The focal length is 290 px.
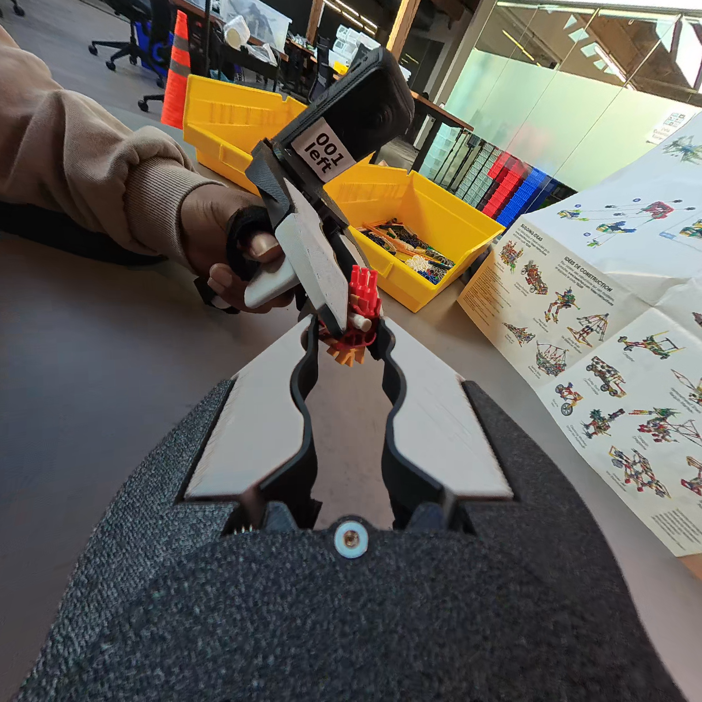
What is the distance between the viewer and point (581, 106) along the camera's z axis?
3474 millimetres

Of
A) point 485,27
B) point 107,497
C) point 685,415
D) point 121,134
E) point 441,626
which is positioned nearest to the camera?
point 441,626

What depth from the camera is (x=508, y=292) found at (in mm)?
404

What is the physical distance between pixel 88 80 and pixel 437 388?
12.353 ft

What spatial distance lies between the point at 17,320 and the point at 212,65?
104.95 inches

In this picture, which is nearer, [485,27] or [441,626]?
[441,626]

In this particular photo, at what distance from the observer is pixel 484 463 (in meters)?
0.07

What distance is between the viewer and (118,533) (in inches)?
2.20

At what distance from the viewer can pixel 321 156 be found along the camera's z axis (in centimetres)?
21.4

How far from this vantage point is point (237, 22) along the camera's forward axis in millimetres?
1790

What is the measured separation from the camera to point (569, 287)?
34.2 centimetres

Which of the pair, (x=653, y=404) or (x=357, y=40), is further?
(x=357, y=40)

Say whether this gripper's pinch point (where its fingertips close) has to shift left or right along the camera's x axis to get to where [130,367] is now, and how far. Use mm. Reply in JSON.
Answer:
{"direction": "left", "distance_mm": 147}

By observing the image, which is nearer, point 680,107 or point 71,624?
point 71,624

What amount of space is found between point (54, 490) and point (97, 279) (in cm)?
16.8

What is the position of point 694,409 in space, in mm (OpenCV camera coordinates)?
(300, 51, 257)

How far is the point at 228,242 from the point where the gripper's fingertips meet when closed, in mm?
81

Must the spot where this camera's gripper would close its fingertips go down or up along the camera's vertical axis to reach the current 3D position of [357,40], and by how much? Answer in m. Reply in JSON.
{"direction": "up", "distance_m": 3.895}

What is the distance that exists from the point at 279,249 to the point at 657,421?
0.37 metres

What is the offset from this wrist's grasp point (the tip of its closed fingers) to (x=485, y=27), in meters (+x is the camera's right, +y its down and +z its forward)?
(2.072, -4.960, 4.378)

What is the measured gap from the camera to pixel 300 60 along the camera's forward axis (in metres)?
4.63

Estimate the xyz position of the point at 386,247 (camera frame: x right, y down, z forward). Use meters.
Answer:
(0.060, -0.175, 0.498)

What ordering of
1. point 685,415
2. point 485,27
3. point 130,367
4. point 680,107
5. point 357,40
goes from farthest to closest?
point 485,27
point 357,40
point 680,107
point 685,415
point 130,367

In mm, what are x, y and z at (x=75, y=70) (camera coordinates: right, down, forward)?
(-2235, -2277, 2386)

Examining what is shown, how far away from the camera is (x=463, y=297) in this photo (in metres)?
0.47

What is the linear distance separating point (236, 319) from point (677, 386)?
403 millimetres

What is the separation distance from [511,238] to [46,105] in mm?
472
